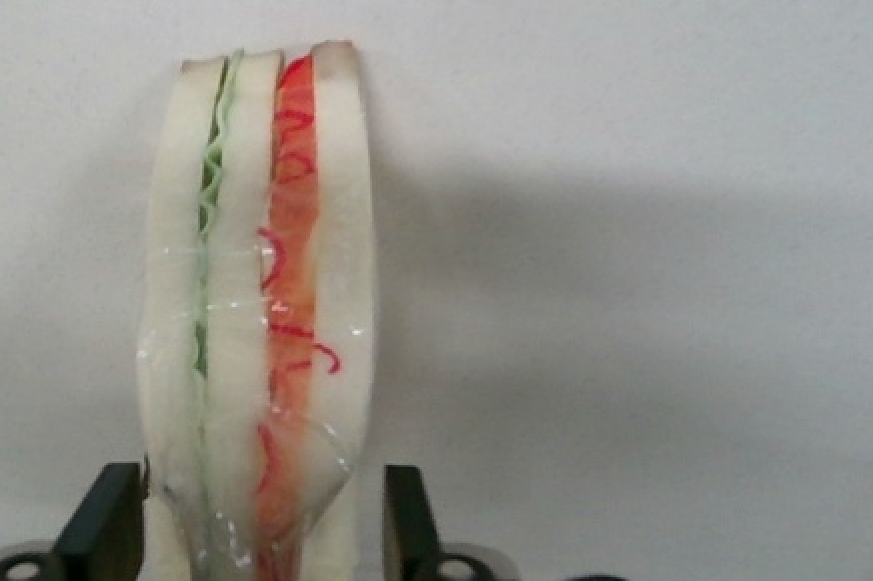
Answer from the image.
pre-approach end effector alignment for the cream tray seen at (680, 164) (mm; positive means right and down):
107, -68
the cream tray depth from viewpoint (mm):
205
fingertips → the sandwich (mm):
35
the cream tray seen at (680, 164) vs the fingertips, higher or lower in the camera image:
higher
